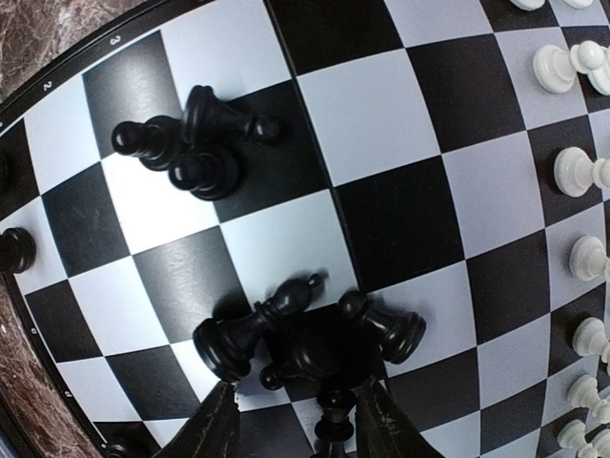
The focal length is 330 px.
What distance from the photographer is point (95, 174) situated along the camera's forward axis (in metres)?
0.09

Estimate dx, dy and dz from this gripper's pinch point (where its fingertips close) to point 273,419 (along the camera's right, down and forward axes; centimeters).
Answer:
(-0.8, 1.4, 0.7)

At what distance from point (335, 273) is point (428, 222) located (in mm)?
30

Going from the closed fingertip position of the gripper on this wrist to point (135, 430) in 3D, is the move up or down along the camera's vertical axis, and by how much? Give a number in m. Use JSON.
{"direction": "down", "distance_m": 0.032}

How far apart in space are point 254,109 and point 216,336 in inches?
2.42

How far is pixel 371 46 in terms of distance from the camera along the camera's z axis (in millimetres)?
79

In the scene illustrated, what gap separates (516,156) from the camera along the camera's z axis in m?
0.08

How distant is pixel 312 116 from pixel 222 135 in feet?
0.08

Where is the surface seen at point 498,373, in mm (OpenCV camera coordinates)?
(72, 51, 94)

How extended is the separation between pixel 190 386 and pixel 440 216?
0.321 feet

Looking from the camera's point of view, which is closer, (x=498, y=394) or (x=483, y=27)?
(x=483, y=27)

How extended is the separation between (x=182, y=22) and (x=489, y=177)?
0.332 ft

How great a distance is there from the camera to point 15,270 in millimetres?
91

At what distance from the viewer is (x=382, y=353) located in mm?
87

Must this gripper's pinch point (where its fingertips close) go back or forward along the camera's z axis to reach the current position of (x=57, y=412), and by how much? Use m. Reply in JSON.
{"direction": "forward", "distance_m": 0.039}

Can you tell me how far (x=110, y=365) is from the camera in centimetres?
10.2

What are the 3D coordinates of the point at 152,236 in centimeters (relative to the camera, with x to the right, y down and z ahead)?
(-4.3, 0.2, 9.1)

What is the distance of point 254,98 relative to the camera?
0.08 metres

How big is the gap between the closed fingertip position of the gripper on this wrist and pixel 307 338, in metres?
0.03

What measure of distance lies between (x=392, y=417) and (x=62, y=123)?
0.435 feet

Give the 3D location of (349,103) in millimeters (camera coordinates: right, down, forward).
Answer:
(14, -33, 82)

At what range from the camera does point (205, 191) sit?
0.08m

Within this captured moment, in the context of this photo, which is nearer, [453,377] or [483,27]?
[483,27]

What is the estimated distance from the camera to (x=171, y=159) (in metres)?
0.08
